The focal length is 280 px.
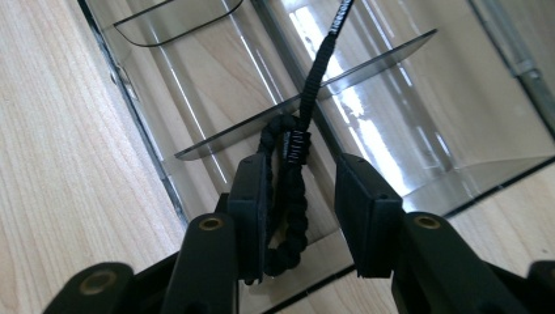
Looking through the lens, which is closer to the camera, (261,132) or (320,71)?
(320,71)

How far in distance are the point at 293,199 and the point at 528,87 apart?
0.09 meters

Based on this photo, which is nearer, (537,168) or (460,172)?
(537,168)

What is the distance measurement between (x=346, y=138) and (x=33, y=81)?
0.500ft

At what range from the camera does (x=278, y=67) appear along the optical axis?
0.457 ft

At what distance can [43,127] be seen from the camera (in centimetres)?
13.4

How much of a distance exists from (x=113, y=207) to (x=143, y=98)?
53mm

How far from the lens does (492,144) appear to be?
0.14m

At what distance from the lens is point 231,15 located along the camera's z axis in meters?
0.14

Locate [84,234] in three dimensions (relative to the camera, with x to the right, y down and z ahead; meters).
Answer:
(-0.089, 0.036, 0.131)

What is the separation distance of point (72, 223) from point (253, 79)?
108 millimetres

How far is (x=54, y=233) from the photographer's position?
130 mm

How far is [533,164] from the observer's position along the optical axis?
0.10m

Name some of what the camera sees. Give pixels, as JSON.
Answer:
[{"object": "black braided cord", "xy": [292, 190]}]

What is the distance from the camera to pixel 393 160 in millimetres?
138

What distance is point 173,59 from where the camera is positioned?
5.41 inches

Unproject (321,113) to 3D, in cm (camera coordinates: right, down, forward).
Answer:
(2.2, -2.2, 13.8)
